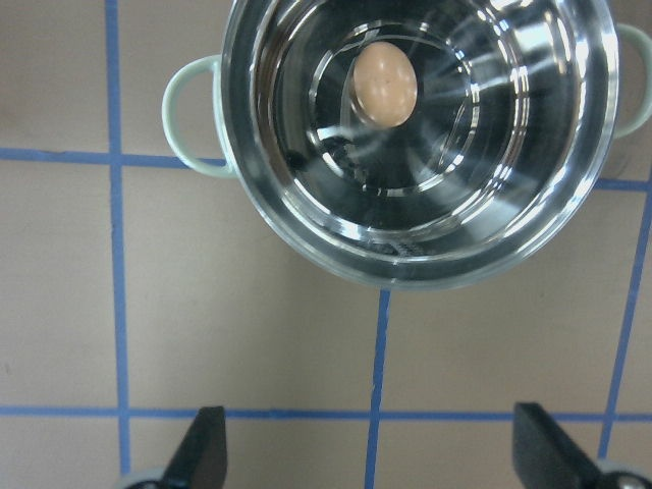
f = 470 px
Q: Teleop check — nudging the hand 13 cm forward, would it still be short of the tan egg at pixel (383, 71)? Format: JSON
A: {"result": true}
Q: How far laterally do the gripper fingers have to travel to be aligned with the tan egg at pixel (383, 71) (cm)? Format: JSON Use signs: + is right.
A: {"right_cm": 2.5}
Q: Operator here: in the gripper camera, should I jog up or down to aim at the tan egg at pixel (383, 71)? Format: JSON
A: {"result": "up"}
